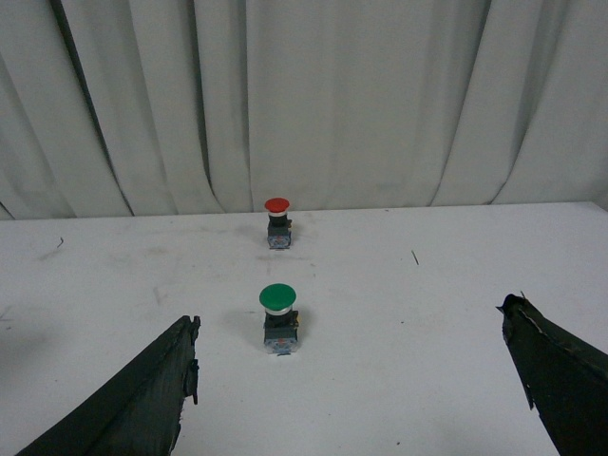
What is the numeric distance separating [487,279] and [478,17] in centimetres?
36.6

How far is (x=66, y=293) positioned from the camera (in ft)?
1.72

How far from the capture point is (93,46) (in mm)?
518

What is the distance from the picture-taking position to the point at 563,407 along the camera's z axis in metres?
0.08

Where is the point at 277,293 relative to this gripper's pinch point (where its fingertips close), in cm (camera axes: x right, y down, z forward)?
(-3.6, 4.1, 29.5)

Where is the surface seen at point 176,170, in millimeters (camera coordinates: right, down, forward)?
(-217, -105, 638)

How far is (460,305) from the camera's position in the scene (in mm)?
482

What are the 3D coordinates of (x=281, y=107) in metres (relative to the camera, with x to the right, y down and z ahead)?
(-0.035, -0.191, 0.579)

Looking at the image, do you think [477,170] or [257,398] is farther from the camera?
[477,170]

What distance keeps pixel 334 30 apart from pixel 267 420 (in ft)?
1.61

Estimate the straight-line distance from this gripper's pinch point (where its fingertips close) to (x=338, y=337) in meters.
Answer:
0.35

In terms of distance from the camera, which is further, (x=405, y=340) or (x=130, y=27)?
(x=130, y=27)

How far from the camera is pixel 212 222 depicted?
0.68 m

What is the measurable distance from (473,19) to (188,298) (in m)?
0.55

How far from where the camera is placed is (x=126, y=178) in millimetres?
649

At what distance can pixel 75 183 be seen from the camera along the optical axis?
2.146 ft

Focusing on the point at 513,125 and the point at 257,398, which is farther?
the point at 513,125

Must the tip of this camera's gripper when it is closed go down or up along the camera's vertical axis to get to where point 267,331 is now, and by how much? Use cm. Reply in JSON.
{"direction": "down", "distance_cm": 8.1}

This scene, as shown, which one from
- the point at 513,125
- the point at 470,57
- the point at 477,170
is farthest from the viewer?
the point at 477,170

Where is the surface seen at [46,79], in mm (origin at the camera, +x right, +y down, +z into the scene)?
(-376, -223, 544)

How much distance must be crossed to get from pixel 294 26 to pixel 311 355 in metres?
0.43

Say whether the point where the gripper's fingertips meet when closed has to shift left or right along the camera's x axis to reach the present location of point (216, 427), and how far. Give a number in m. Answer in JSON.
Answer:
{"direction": "left", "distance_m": 0.090}

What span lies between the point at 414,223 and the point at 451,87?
0.23 meters

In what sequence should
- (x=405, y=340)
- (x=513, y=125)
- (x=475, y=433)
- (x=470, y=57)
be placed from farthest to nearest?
(x=513, y=125) → (x=470, y=57) → (x=405, y=340) → (x=475, y=433)

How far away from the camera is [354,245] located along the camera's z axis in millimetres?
606

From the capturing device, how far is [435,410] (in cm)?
35.9

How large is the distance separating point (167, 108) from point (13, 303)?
0.34 metres
